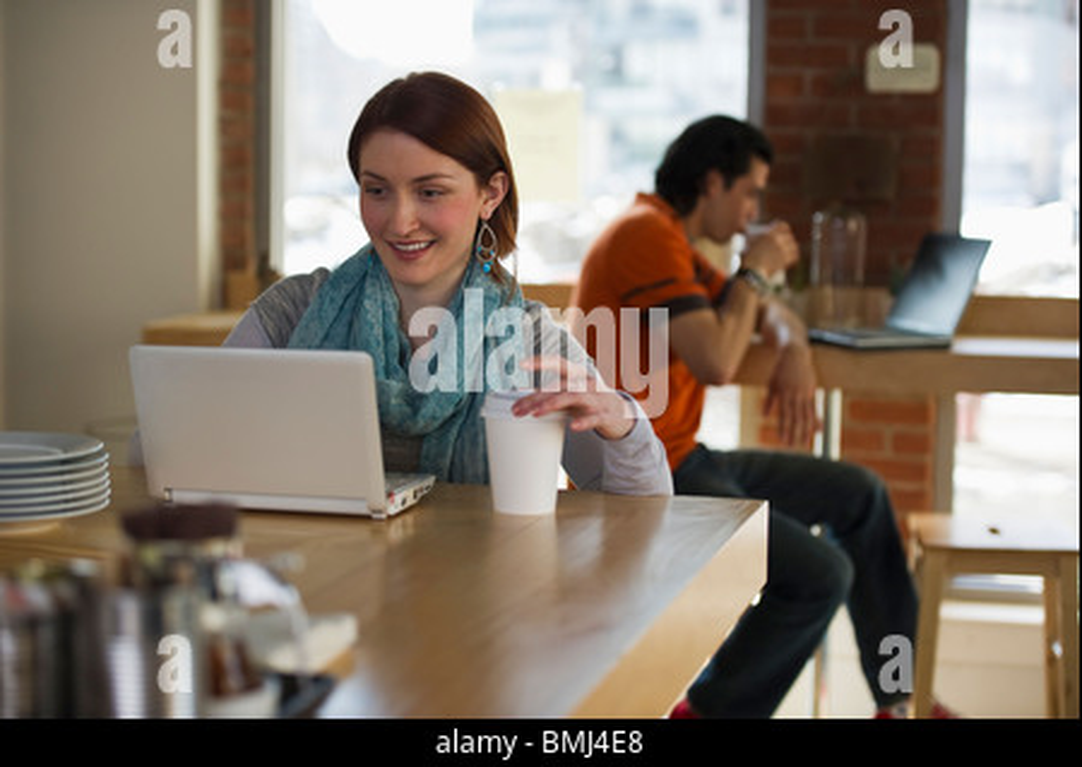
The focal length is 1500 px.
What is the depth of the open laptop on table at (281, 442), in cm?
153.0
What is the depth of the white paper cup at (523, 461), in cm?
155.9
